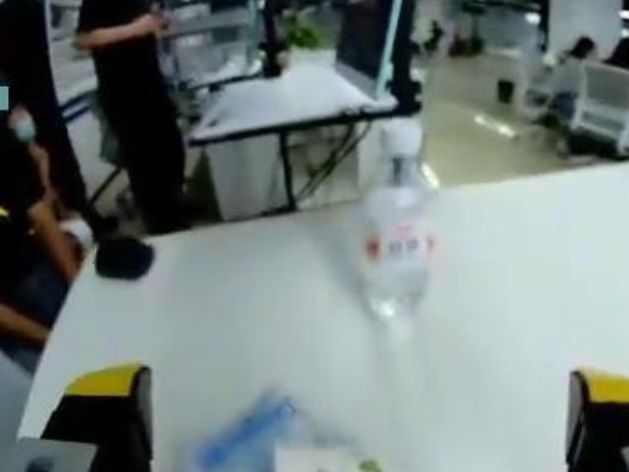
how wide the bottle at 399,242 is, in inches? That'd be about 1.9 in.
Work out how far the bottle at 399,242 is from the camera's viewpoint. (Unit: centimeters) About 27.8 cm.
